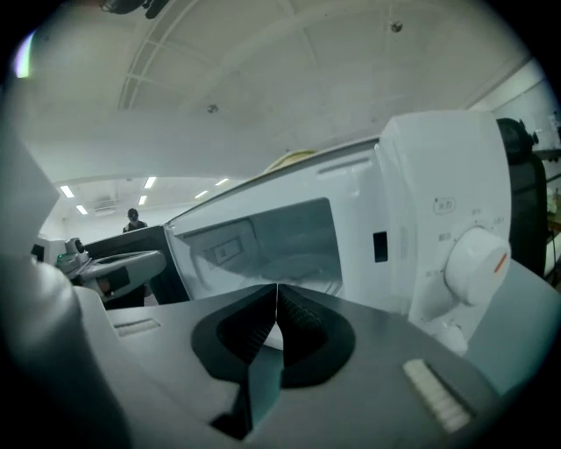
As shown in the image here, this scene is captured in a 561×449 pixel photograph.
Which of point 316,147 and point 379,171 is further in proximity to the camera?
point 316,147

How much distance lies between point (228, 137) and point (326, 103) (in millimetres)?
2537

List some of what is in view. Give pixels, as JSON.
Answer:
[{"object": "turntable plate", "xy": [294, 263]}]

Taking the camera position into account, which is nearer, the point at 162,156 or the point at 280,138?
the point at 162,156

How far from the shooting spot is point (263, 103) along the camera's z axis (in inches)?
89.96

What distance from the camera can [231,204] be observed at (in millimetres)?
126

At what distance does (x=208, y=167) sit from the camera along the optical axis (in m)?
2.675

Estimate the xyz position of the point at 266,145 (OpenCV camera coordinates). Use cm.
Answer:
(-38.2, -238.6, 379.8)

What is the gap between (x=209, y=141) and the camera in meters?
2.552

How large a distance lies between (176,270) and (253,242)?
0.841 ft

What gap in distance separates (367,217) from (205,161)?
3.297m

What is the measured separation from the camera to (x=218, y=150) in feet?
9.102

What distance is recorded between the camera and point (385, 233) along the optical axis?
0.237ft

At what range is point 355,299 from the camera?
0.096 meters

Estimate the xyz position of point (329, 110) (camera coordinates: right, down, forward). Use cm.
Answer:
(129.6, -282.5, 268.7)

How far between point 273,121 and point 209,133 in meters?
1.567

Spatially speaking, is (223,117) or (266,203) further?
(223,117)

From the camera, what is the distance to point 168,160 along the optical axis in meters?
1.971
